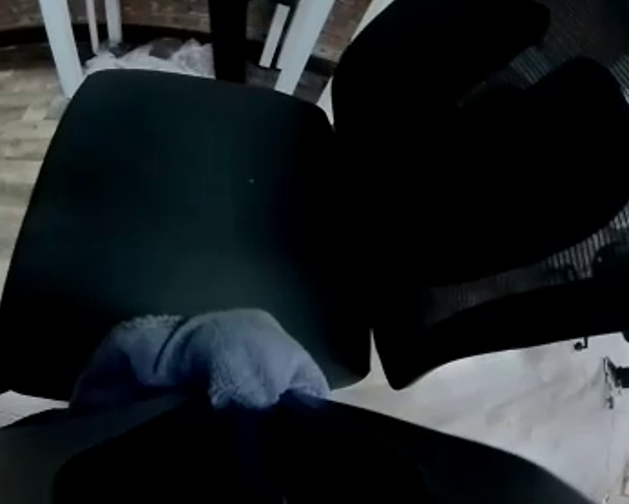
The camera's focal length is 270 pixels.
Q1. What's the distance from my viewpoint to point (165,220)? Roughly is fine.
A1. 0.29 meters.

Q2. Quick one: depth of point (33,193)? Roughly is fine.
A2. 0.23 meters.

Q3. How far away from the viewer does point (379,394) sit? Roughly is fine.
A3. 0.85 meters.

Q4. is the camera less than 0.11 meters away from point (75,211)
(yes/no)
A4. No.

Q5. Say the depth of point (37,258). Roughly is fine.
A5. 0.21 meters.

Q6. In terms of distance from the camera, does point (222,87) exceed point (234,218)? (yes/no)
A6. Yes.

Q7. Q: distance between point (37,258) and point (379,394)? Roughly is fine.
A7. 0.95 meters.

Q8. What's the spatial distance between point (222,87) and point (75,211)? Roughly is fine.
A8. 0.32 meters.

